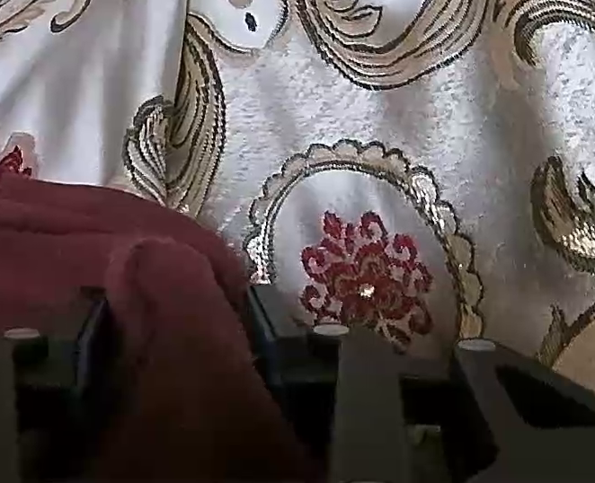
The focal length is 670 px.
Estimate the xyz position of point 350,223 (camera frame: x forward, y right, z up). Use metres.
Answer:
(0.177, 0.014, 0.005)

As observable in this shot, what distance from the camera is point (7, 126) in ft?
0.72

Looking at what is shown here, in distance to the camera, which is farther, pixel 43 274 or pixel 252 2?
pixel 252 2

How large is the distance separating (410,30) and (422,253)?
0.06 metres

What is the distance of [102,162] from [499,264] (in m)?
0.12

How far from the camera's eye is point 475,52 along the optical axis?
0.16 metres

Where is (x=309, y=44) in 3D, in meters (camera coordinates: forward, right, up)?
(0.199, 0.005, 0.060)

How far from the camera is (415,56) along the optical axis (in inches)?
6.93

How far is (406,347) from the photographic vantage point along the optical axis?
16.5 cm

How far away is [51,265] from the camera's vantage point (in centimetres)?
15.4

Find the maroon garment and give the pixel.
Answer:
(168, 288)

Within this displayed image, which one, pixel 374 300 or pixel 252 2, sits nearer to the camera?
pixel 374 300

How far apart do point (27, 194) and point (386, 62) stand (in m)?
0.11

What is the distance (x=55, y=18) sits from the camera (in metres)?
0.26

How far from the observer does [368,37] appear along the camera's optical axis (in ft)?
0.62

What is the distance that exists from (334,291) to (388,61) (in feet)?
0.21

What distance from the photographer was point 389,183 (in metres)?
0.17

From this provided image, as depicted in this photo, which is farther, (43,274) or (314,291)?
(314,291)
